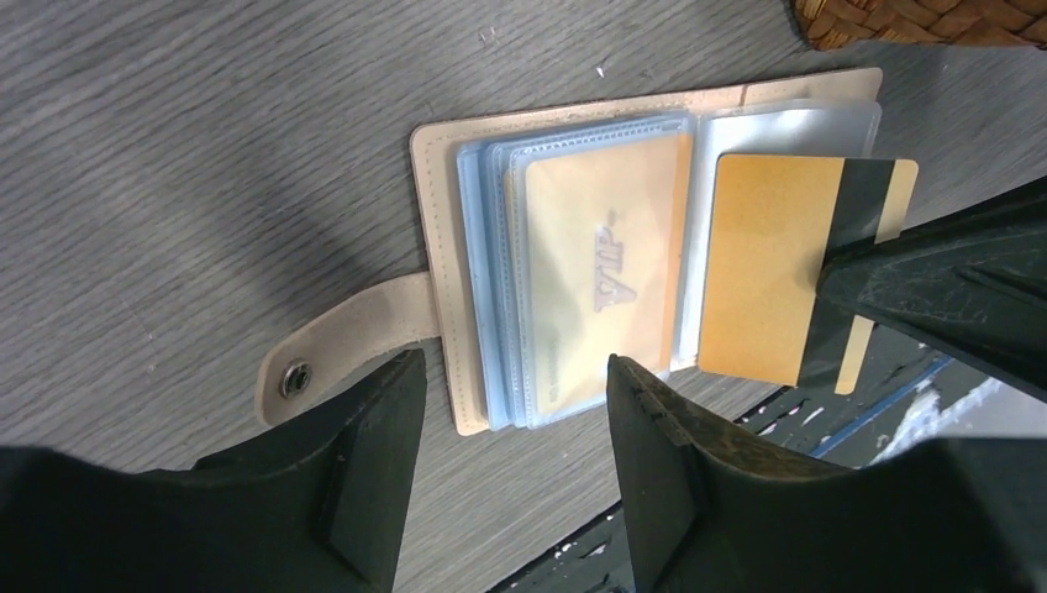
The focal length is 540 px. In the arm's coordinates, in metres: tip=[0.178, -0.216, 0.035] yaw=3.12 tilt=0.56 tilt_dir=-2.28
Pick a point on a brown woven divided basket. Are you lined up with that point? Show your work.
Brown woven divided basket: at (1013, 31)
Going straight down, the gripper lands at: (493, 337)
Gap right in the image ≈ 0.104 m
Gap up in the image ≈ 0.084 m
Image right, in the arm's axes = (cos(yaw), sin(yaw)) = (cos(3.12), sin(3.12)) = (-1.000, 0.022)
Image up, in the arm's axes = (-sin(yaw), cos(yaw)) = (-0.022, -1.000)
Move = gap right × image right + gap up × image up = 0.104 × (-1.000, 0.022) + 0.084 × (-0.022, -1.000) = (-0.106, -0.082) m
Goal = tip + move = (0.178, -0.216) + (-0.106, -0.082) = (0.072, -0.298) m
Distance to move = √((-0.106)² + (-0.082)²) = 0.134 m
Lined up (within 0.02 m)? 0.134 ≥ 0.02, so no
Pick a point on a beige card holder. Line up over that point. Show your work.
Beige card holder: at (405, 311)
Going straight down, the gripper lands at: (493, 337)
Gap right in the image ≈ -0.024 m
Gap up in the image ≈ 0.009 m
Image right, in the arm's axes = (cos(yaw), sin(yaw)) = (cos(3.12), sin(3.12)) = (-1.000, 0.022)
Image up, in the arm's axes = (-sin(yaw), cos(yaw)) = (-0.022, -1.000)
Move = gap right × image right + gap up × image up = -0.024 × (-1.000, 0.022) + 0.009 × (-0.022, -1.000) = (0.024, -0.010) m
Goal = tip + move = (0.178, -0.216) + (0.024, -0.010) = (0.202, -0.226) m
Distance to move = √(0.024² + (-0.010)²) = 0.026 m
Lined up to begin with (within 0.02 m)? 0.026 ≥ 0.02, so no
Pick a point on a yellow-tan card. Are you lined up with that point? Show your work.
Yellow-tan card: at (798, 204)
Going straight down, the gripper lands at: (493, 337)
Gap right in the image ≈ 0.095 m
Gap up in the image ≈ 0.036 m
Image right, in the arm's axes = (cos(yaw), sin(yaw)) = (cos(3.12), sin(3.12)) = (-1.000, 0.022)
Image up, in the arm's axes = (-sin(yaw), cos(yaw)) = (-0.022, -1.000)
Move = gap right × image right + gap up × image up = 0.095 × (-1.000, 0.022) + 0.036 × (-0.022, -1.000) = (-0.096, -0.034) m
Goal = tip + move = (0.178, -0.216) + (-0.096, -0.034) = (0.082, -0.250) m
Distance to move = √((-0.096)² + (-0.034)²) = 0.102 m
Lined up (within 0.02 m)? 0.102 ≥ 0.02, so no
